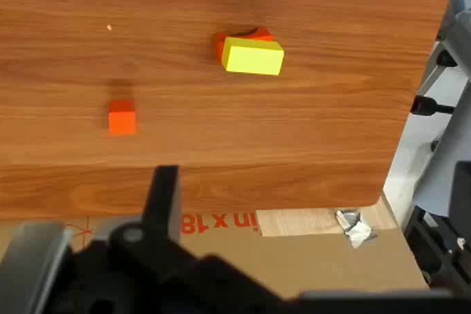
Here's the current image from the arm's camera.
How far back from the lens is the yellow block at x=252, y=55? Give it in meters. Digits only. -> 0.550
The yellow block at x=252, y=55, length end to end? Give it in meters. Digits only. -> 0.066
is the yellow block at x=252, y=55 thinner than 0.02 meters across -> no
